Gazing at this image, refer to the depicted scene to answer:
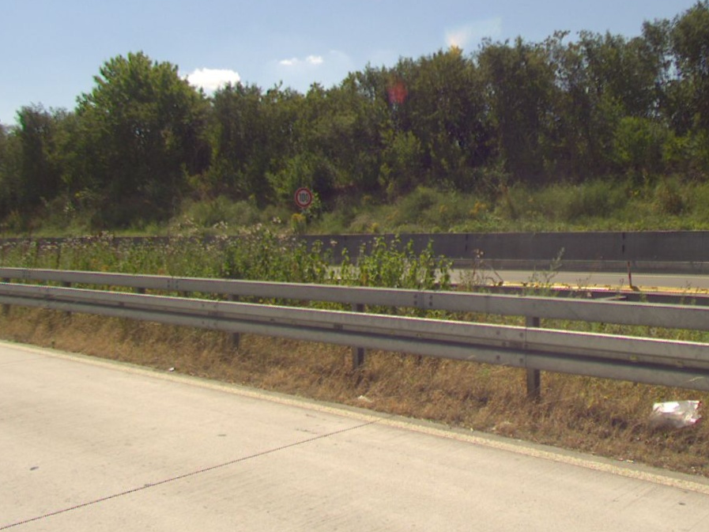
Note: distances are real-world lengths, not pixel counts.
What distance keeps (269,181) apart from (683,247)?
1855cm

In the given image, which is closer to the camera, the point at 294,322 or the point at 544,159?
the point at 294,322

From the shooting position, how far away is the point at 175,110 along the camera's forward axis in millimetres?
42666

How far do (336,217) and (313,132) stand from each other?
5.05 meters

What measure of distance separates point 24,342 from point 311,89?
2163 centimetres

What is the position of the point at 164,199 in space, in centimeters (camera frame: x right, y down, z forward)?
(-924, -319, 3944)

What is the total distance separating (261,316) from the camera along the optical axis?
8221 mm

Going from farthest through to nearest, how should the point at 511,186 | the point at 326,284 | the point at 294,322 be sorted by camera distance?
the point at 511,186
the point at 326,284
the point at 294,322

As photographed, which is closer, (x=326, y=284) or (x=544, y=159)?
(x=326, y=284)

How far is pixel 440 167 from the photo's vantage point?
2884 centimetres

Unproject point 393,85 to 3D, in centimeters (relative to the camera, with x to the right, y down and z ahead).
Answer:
(158, -705, 3136)

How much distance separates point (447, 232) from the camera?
2563cm

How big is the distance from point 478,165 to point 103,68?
23.9 metres

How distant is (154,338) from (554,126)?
61.4 ft

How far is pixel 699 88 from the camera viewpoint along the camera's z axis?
24.9 meters

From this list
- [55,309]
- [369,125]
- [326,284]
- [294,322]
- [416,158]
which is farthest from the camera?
[369,125]

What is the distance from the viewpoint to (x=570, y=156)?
84.2ft

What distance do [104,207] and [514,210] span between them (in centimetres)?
2527

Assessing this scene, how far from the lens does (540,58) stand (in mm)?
26217

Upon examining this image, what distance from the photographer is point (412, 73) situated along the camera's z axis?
3069 centimetres

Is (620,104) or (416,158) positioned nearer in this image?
(620,104)

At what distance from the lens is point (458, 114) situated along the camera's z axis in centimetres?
2925

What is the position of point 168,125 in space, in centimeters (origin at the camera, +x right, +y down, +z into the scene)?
(-942, -704, 4106)
